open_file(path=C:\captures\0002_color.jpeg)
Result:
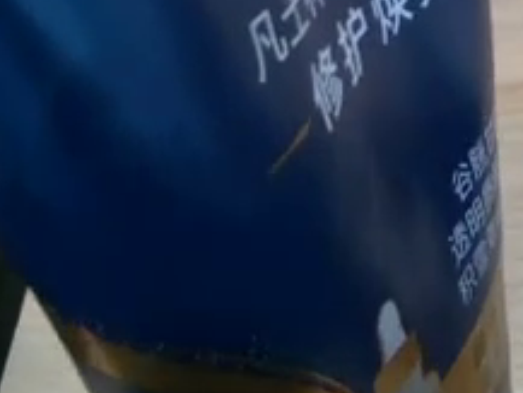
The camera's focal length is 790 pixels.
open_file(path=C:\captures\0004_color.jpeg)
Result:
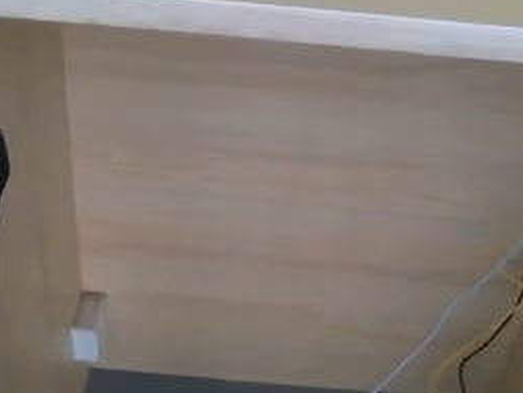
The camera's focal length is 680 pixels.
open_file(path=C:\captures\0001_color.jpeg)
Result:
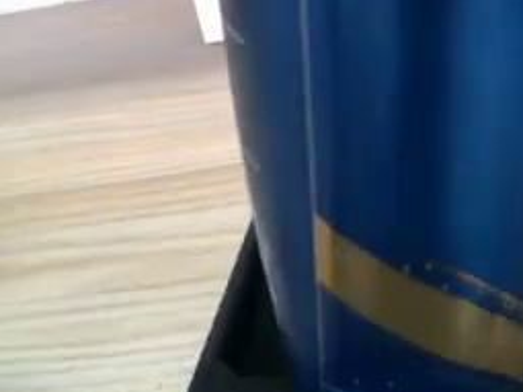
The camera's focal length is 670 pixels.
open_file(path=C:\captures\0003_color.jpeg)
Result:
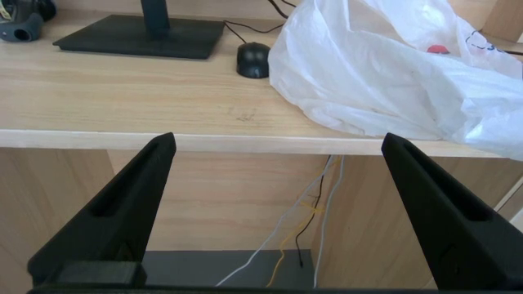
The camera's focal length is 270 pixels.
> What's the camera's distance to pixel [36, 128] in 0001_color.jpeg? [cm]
Approximately 35.0 centimeters.
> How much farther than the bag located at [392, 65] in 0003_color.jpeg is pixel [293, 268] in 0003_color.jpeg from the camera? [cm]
Pixel [293, 268] in 0003_color.jpeg is 87.9 centimeters farther back.
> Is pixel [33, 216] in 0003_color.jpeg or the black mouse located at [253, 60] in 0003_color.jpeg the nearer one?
The black mouse located at [253, 60] in 0003_color.jpeg is nearer the lens.
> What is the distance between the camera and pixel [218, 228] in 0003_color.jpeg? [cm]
105.0 centimeters.
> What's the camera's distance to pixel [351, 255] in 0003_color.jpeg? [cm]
76.8 centimeters, roughly.
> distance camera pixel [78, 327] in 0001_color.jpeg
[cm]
Roughly 22.7 centimeters.
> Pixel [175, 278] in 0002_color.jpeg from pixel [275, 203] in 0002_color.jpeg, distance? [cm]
About 1.0 centimeters apart.
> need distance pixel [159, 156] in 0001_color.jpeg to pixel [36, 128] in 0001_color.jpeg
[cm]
Looks like 8.3 centimeters.
